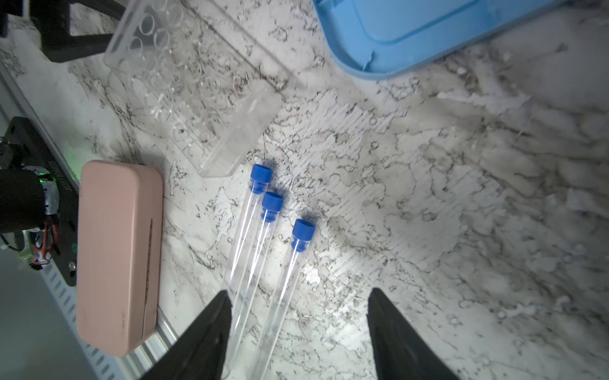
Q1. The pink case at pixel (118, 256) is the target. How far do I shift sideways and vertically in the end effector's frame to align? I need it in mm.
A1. left: 152 mm, down: 50 mm

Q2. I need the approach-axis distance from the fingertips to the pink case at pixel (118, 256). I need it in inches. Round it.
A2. 3 in

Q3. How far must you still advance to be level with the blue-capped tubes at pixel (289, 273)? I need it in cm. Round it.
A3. 6 cm

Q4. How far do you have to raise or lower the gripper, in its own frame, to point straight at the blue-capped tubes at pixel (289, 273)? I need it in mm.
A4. down: 51 mm

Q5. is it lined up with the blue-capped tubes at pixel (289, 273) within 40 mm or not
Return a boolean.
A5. false

